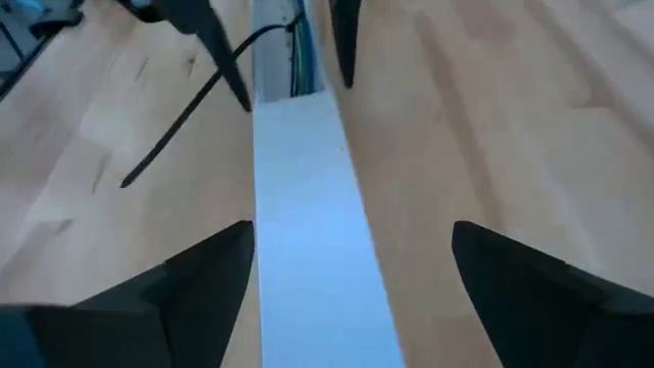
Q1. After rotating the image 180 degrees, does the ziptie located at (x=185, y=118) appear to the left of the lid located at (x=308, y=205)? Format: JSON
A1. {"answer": "no"}

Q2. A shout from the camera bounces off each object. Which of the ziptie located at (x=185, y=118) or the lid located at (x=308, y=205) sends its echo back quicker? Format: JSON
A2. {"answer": "the lid"}

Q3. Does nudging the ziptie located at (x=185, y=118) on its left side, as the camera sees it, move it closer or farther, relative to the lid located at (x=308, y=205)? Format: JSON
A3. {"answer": "closer"}

